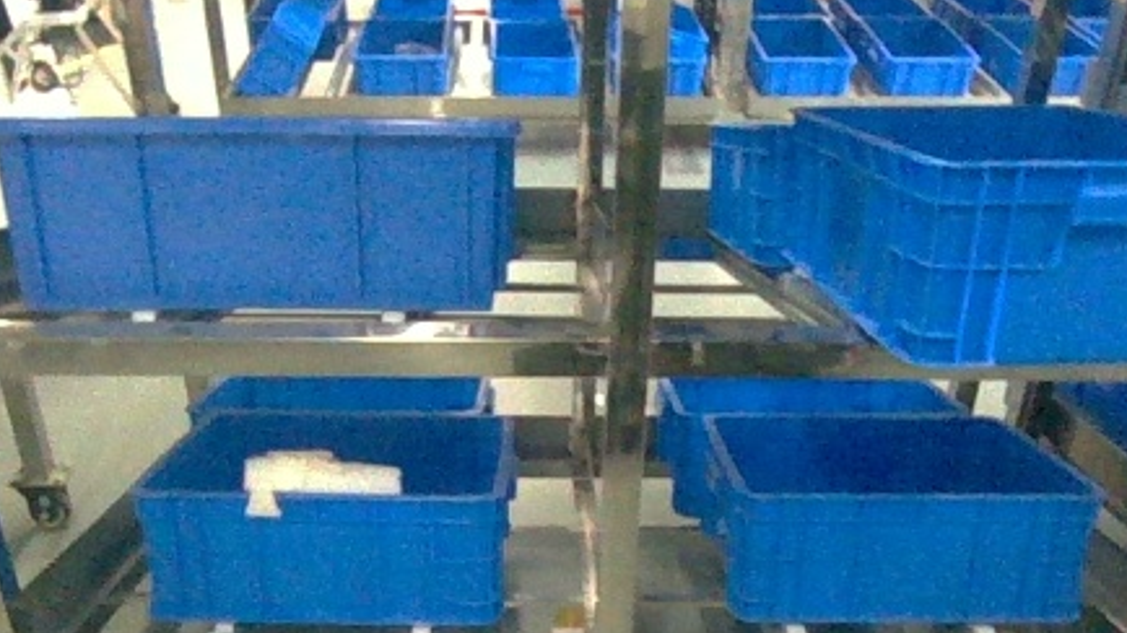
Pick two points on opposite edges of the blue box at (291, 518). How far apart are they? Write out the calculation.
Real size: about 41.2 cm
Edges: (141, 516), (507, 521)
Size in pixels = sqrt((507 - 141)^2 + (521 - 516)^2) = 366 px
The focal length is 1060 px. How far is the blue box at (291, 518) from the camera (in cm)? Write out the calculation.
Depth = focal length * real size / size in pixels = 1060 * 41.2 / 366 = 119.3 cm
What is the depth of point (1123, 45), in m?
1.443
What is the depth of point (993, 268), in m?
0.806
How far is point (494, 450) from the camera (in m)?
1.436
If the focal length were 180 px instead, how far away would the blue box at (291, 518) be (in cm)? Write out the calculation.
Depth = focal length * real size / size in pixels = 180 * 41.2 / 366 = 20.3 cm
